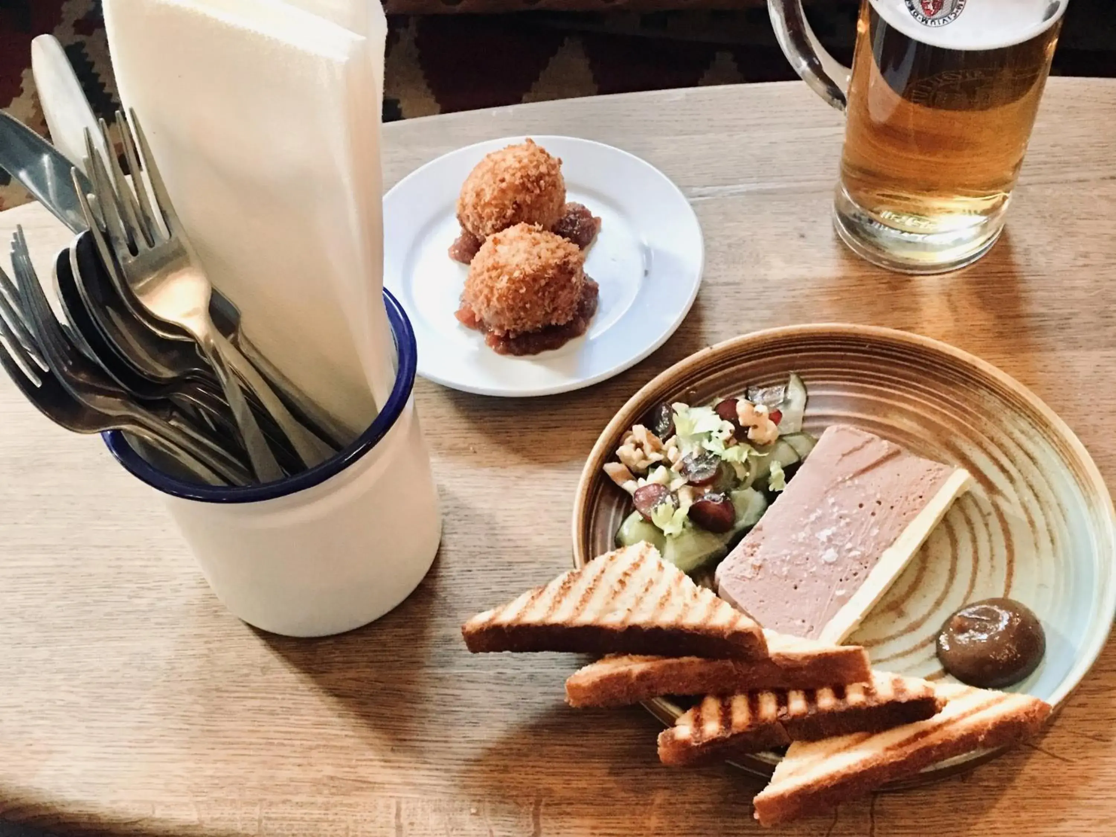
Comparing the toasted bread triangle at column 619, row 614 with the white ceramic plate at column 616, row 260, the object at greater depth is the white ceramic plate.
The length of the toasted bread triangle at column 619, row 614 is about 11.8 cm.
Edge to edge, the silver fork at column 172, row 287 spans 2.4 cm.
